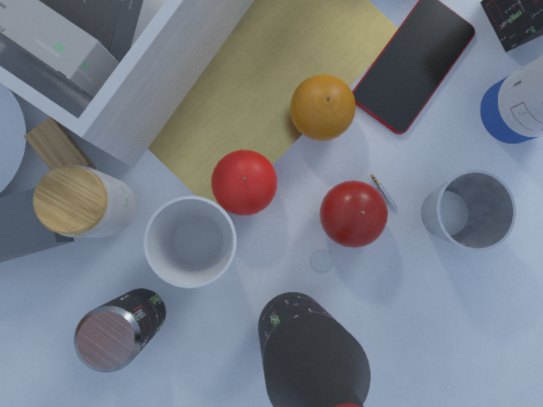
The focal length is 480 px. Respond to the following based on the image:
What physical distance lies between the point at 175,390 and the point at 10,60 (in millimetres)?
399

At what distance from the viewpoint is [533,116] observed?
18.57 inches

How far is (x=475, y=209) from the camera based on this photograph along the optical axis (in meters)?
0.533

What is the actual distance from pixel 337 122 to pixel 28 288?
1.213 feet

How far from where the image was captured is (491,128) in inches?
21.53

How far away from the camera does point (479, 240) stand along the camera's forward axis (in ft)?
1.628

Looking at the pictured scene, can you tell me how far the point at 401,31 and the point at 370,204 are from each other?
0.715 ft

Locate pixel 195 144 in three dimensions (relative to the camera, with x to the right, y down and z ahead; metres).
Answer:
(-0.084, -0.066, 0.538)

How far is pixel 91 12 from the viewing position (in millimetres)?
458

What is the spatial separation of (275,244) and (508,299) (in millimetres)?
272

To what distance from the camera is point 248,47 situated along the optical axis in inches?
21.56

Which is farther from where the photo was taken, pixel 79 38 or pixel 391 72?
pixel 391 72

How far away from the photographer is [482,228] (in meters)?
0.513

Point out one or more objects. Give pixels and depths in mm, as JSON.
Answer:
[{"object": "phone", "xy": [413, 64], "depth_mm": 549}, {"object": "can", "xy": [119, 329], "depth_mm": 391}, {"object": "jar", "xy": [83, 202], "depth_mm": 412}, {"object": "block", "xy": [56, 146], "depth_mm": 503}]

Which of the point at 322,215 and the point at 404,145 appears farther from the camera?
the point at 404,145

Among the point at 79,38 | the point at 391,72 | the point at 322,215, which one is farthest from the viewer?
the point at 391,72

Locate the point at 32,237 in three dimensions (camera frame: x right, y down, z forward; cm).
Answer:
(-23.2, 3.3, 47.3)

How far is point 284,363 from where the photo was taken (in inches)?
12.84
